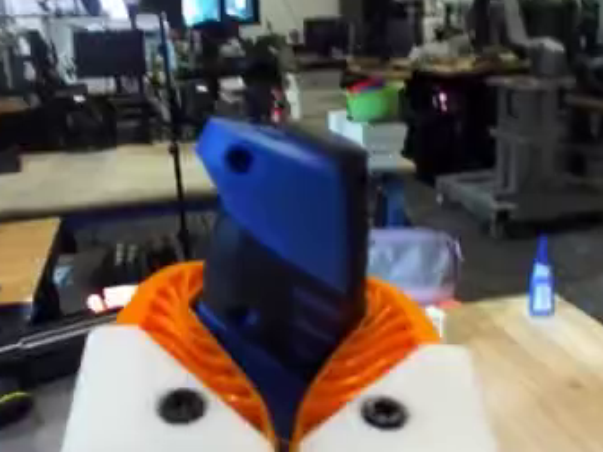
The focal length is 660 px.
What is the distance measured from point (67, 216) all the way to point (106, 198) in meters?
0.136

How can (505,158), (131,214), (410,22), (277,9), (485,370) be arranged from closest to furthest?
(485,370) → (131,214) → (505,158) → (410,22) → (277,9)

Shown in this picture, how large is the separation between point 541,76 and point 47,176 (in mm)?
2645

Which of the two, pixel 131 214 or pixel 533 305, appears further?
pixel 131 214

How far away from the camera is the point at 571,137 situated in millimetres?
4214

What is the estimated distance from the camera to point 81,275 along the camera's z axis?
2.579 m

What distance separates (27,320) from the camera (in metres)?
1.261

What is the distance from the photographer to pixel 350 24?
5.509 m

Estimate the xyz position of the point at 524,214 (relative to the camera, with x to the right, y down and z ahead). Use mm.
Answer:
(1165, -61, 3503)

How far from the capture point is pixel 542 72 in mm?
3647

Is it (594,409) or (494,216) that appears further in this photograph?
(494,216)

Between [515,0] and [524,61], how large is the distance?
383mm

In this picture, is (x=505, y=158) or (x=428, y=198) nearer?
(x=505, y=158)

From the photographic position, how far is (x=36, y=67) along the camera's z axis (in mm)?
4220

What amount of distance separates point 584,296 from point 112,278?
6.359ft

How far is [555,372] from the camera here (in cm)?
82.5

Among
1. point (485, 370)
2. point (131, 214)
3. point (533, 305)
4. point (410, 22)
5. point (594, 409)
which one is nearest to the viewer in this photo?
point (594, 409)

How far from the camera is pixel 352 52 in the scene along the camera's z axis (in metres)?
5.413

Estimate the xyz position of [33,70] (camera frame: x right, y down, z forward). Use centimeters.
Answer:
(-178.0, -103.1, 427.2)

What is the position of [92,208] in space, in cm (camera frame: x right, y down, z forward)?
(-65.5, -5.4, 202.5)

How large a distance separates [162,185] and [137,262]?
627 millimetres

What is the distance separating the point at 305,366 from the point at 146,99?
4.035 meters

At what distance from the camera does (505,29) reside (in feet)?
13.576
